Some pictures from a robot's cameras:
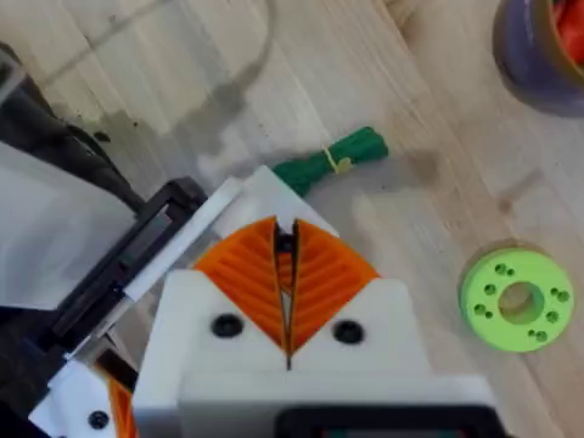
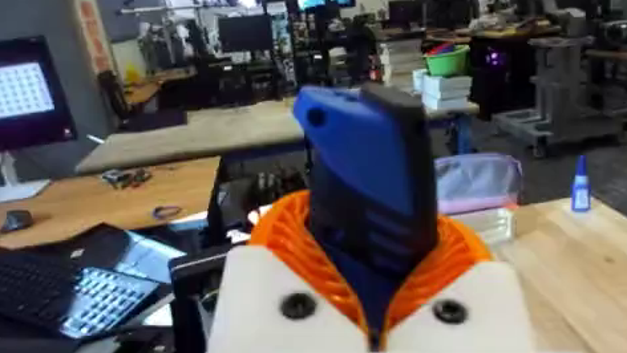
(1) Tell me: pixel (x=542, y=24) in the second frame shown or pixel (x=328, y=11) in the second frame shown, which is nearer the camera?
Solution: pixel (x=542, y=24) in the second frame shown
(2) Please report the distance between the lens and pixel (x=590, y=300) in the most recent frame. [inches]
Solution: approx. 26.2 in
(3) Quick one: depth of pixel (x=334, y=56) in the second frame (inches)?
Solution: approx. 215.8 in
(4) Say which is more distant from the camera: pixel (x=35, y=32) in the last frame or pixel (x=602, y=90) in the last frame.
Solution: pixel (x=602, y=90) in the last frame
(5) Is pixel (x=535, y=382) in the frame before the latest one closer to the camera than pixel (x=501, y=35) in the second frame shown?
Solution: yes
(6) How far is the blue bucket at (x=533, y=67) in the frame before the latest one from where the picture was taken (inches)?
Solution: approx. 12.5 in
